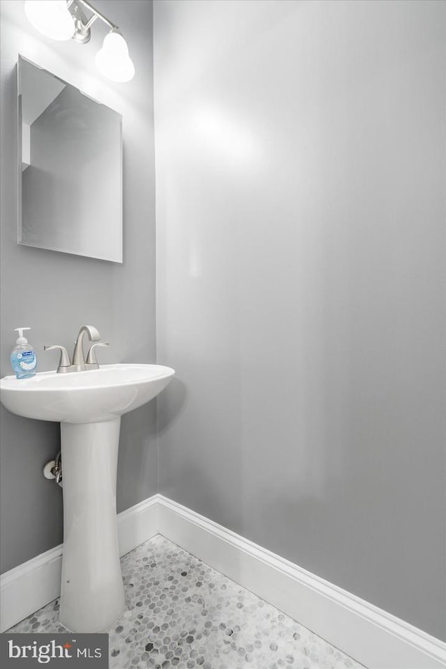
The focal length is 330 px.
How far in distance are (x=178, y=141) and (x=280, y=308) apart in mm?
875

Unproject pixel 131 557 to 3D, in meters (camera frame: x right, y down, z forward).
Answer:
(-0.37, 0.91, 1.35)

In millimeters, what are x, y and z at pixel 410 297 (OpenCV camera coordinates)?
(486, -96, 853)

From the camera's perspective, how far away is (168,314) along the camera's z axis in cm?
145

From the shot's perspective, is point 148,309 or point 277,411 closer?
point 277,411

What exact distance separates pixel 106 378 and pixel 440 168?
3.76 ft

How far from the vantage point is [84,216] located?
1220 millimetres

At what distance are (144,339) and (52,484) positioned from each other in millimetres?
637

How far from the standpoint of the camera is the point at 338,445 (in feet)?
3.19

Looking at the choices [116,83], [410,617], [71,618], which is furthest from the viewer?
[116,83]

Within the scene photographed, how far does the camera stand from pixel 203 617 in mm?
1066

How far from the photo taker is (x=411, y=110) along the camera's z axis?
0.84 meters

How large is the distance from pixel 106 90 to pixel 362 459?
1603 mm

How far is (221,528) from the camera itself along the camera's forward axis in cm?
126

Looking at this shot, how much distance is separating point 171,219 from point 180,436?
94 centimetres

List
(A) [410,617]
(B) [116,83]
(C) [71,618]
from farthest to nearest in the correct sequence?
(B) [116,83] → (C) [71,618] → (A) [410,617]

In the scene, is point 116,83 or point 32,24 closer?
point 32,24

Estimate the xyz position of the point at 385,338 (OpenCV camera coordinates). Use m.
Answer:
(0.44, 0.01, 0.89)

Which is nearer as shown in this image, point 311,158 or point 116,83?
point 311,158

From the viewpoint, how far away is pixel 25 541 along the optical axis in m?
1.09

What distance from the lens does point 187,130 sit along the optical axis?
1.36m

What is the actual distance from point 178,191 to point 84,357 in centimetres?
78

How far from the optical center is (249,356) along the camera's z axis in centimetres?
117
